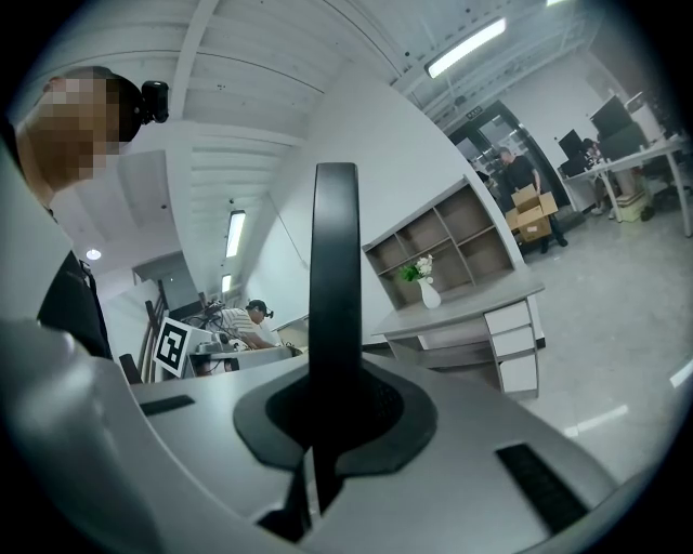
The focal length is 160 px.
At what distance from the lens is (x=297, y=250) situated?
6.944ft

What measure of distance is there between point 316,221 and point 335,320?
0.171 feet

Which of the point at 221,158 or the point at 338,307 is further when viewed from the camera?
the point at 221,158

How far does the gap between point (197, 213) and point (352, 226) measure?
267.1cm

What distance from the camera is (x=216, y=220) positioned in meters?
2.024

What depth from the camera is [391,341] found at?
105.7 cm

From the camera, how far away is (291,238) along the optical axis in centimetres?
212.1

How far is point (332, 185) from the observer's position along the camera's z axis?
0.282 feet

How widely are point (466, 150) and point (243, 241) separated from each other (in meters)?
4.920

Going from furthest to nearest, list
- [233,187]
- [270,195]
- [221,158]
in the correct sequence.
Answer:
[270,195] > [233,187] > [221,158]

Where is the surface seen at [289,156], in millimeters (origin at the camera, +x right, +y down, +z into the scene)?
(-674, -1420, 1692)

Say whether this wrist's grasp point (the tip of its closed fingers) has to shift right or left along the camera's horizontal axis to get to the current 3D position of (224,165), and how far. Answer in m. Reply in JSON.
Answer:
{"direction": "left", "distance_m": 1.334}

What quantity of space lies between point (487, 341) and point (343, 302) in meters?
1.362

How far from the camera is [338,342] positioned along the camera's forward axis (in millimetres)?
78

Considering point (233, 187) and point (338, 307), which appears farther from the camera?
point (233, 187)

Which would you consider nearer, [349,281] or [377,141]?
[349,281]

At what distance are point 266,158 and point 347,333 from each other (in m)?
2.329

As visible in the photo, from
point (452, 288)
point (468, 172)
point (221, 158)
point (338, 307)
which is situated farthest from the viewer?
point (221, 158)

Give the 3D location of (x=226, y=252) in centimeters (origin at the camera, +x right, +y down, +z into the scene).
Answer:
(-196.2, -33.3, 236.5)

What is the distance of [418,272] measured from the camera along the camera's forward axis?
2.985 ft

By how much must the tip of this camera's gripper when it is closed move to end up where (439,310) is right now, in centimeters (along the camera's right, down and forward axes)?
(55.7, 16.6, 76.1)

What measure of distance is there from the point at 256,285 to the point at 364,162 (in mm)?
3537

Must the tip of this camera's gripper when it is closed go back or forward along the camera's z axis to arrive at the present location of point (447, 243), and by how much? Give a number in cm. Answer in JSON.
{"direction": "forward", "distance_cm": 87.4}

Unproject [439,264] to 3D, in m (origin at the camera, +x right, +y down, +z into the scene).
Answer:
(0.671, -0.058, 1.073)

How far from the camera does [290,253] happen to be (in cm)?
223.5

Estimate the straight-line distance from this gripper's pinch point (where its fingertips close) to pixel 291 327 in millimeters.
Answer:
2039

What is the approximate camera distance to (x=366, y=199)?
1.286 metres
